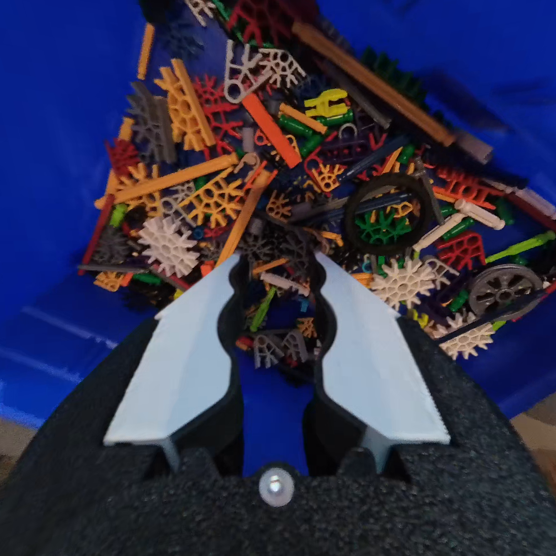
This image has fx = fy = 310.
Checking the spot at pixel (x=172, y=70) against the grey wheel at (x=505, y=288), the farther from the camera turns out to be the grey wheel at (x=505, y=288).
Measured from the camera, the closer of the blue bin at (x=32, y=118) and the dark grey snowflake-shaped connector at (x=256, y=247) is the blue bin.
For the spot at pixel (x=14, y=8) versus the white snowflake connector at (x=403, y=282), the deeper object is the white snowflake connector at (x=403, y=282).
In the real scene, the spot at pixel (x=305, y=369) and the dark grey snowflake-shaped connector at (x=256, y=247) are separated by 10.3 centimetres, point to point.
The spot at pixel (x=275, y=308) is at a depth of 21.9 centimetres.
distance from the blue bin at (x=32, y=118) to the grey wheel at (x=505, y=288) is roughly 24.4 centimetres
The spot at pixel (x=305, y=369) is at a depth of 23.0 centimetres.
